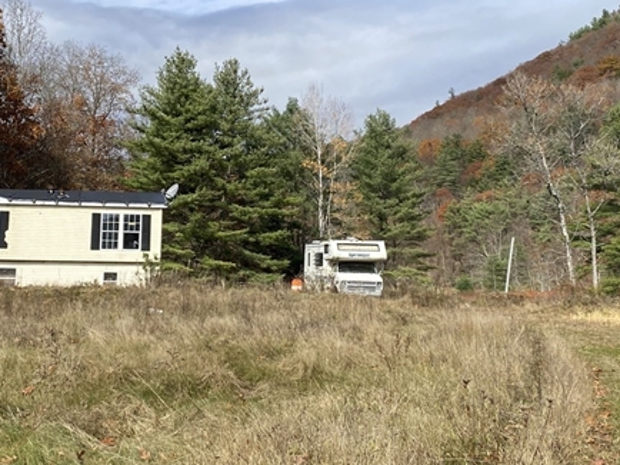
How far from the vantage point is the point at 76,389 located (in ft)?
28.4

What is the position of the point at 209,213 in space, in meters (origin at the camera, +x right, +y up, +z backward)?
(-4.85, 0.94, -36.02)

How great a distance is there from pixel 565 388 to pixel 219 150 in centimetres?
2874

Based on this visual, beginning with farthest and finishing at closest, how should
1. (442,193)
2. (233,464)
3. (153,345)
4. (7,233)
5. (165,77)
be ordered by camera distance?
(442,193) > (165,77) > (7,233) > (153,345) > (233,464)

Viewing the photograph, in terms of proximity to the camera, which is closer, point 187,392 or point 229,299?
point 187,392

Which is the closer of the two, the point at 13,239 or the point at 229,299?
the point at 229,299

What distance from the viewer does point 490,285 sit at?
6086cm

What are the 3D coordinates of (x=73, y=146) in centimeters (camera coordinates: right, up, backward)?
(-1444, 523, -4502)

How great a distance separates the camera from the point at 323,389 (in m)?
9.14

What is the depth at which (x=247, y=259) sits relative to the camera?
36.7m

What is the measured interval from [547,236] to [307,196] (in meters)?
13.7

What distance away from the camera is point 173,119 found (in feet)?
115

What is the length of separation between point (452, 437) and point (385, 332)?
7347 millimetres

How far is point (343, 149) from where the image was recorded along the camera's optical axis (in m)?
43.4

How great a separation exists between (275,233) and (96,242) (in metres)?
9.38

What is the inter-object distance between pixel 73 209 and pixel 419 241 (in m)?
23.8

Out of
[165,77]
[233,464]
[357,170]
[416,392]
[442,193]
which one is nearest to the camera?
[233,464]

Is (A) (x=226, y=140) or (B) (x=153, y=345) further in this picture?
(A) (x=226, y=140)

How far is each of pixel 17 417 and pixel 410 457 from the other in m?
4.19

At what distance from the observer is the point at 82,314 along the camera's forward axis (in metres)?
14.0

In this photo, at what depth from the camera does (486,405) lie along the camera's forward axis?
23.5 feet

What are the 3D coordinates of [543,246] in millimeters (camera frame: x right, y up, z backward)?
(15453, -753, -53689)

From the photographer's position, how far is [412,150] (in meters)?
48.9
